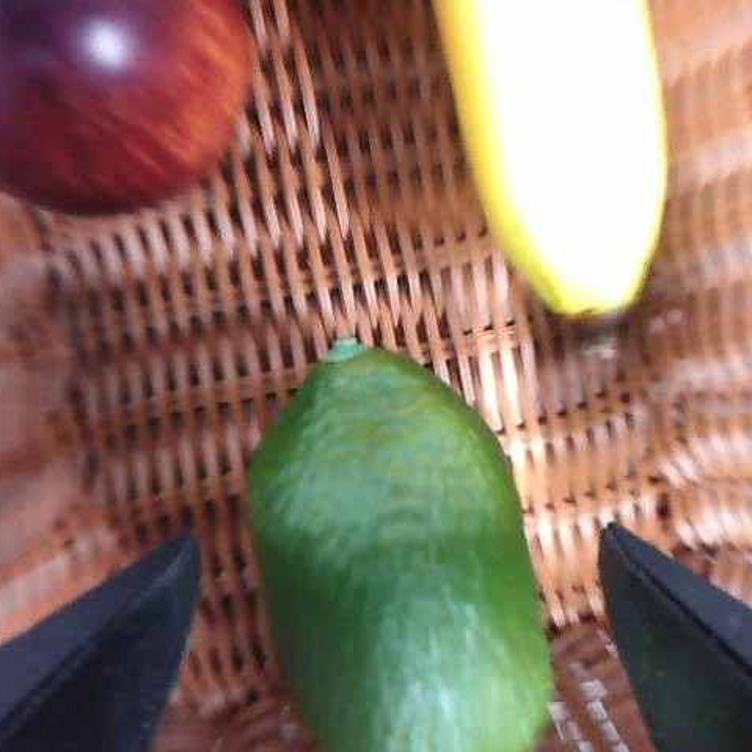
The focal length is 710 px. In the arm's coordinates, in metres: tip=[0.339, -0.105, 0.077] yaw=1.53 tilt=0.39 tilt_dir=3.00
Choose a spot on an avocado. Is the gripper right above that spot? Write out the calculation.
Avocado: pixel (399, 565)
Spot straight below the gripper: (408, 547)
Offset right in the image ≈ -0.002 m
Offset up in the image ≈ -0.002 m
Image right, in the arm's axes = (cos(yaw), sin(yaw)) = (cos(1.53), sin(1.53)) = (0.041, 0.999)
Image up, in the arm's axes = (-sin(yaw), cos(yaw)) = (-0.999, 0.041)
Move = offset right × image right + offset up × image up = -0.002 × (0.041, 0.999) + (-0.002) × (-0.999, 0.041) = (0.002, -0.002) m
Goal = tip + move = (0.339, -0.105) + (0.002, -0.002) = (0.341, -0.107) m
Distance to move = √(0.002² + (-0.002)²) = 0.003 m
Lined up (within 0.02 m)? 0.003 < 0.02, so yes
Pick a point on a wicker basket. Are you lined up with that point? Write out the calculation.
Wicker basket: pixel (361, 234)
Spot straight below the gripper: (408, 547)
Offset right in the image ≈ -0.009 m
Offset up in the image ≈ 0.066 m
Image right, in the arm's axes = (cos(yaw), sin(yaw)) = (cos(1.53), sin(1.53)) = (0.041, 0.999)
Image up, in the arm's axes = (-sin(yaw), cos(yaw)) = (-0.999, 0.041)
Move = offset right × image right + offset up × image up = -0.009 × (0.041, 0.999) + 0.066 × (-0.999, 0.041) = (-0.066, -0.006) m
Goal = tip + move = (0.339, -0.105) + (-0.066, -0.006) = (0.273, -0.111) m
Distance to move = √((-0.066)² + (-0.006)²) = 0.066 m
Lined up (within 0.02 m)? 0.066 ≥ 0.02, so no
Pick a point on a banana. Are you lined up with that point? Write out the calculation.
Banana: pixel (556, 140)
Spot straight below the gripper: (408, 547)
Offset right in the image ≈ 0.029 m
Offset up in the image ≈ 0.074 m
Image right, in the arm's axes = (cos(yaw), sin(yaw)) = (cos(1.53), sin(1.53)) = (0.041, 0.999)
Image up, in the arm's axes = (-sin(yaw), cos(yaw)) = (-0.999, 0.041)
Move = offset right × image right + offset up × image up = 0.029 × (0.041, 0.999) + 0.074 × (-0.999, 0.041) = (-0.073, 0.032) m
Goal = tip + move = (0.339, -0.105) + (-0.073, 0.032) = (0.266, -0.073) m
Distance to move = √((-0.073)² + 0.032²) = 0.080 m
Lined up (within 0.02 m)? 0.080 ≥ 0.02, so no
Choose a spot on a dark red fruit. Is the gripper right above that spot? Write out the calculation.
Dark red fruit: pixel (63, 93)
Spot straight below the gripper: (408, 547)
Offset right in the image ≈ -0.054 m
Offset up in the image ≈ 0.075 m
Image right, in the arm's axes = (cos(yaw), sin(yaw)) = (cos(1.53), sin(1.53)) = (0.041, 0.999)
Image up, in the arm's axes = (-sin(yaw), cos(yaw)) = (-0.999, 0.041)
Move = offset right × image right + offset up × image up = -0.054 × (0.041, 0.999) + 0.075 × (-0.999, 0.041) = (-0.077, -0.051) m
Goal = tip + move = (0.339, -0.105) + (-0.077, -0.051) = (0.262, -0.156) m
Distance to move = √((-0.077)² + (-0.051)²) = 0.092 m
Lined up (within 0.02 m)? 0.092 ≥ 0.02, so no
